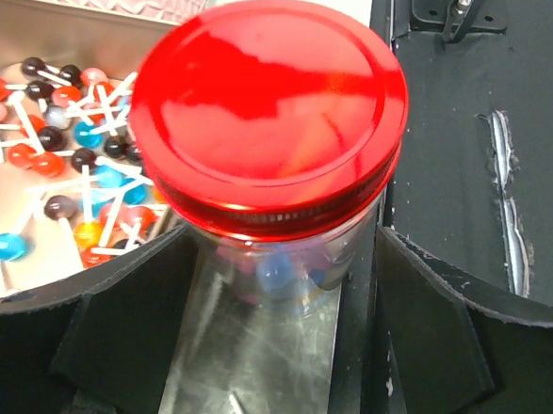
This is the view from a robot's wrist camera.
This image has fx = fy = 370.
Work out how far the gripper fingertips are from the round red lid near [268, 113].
Around 7.6 centimeters.
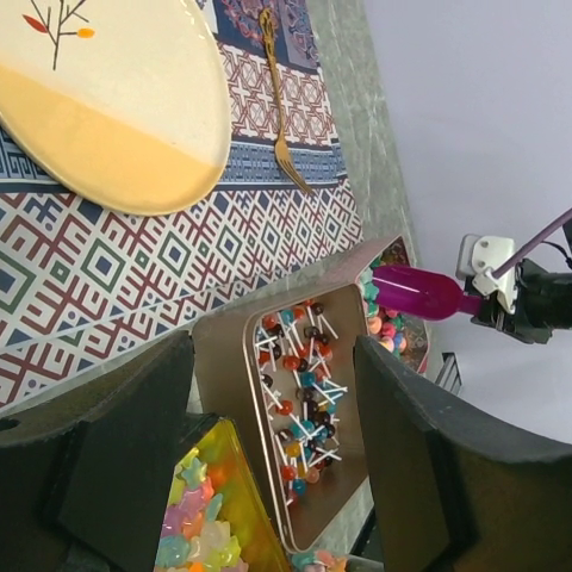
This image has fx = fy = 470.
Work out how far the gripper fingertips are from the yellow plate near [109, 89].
Around 23.9 centimeters.
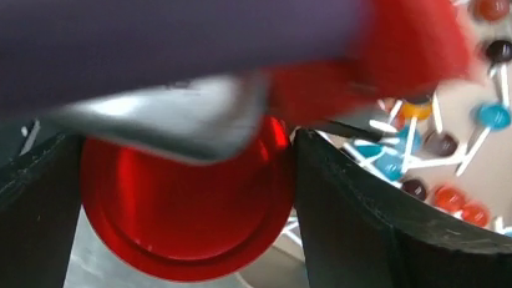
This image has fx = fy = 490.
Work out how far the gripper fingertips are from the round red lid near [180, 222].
Around 2.5 centimeters.
